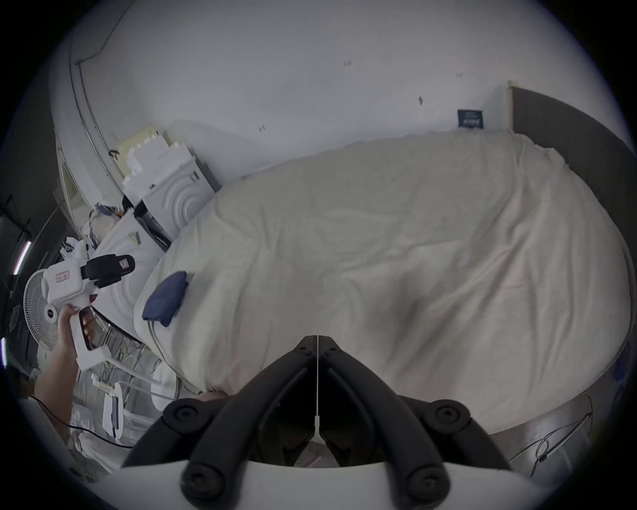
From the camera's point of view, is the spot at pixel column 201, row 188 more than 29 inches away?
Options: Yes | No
Yes
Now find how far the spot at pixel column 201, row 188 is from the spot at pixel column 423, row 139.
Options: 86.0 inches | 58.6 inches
58.6 inches
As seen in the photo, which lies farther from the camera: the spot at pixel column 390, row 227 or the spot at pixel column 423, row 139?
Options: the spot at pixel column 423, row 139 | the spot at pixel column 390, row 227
the spot at pixel column 423, row 139
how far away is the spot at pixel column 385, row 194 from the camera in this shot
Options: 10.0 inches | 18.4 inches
18.4 inches
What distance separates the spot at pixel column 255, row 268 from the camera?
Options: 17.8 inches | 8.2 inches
17.8 inches
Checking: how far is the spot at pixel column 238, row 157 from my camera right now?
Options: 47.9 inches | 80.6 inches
47.9 inches
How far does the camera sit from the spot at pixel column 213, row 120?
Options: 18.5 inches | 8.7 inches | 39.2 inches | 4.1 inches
39.2 inches
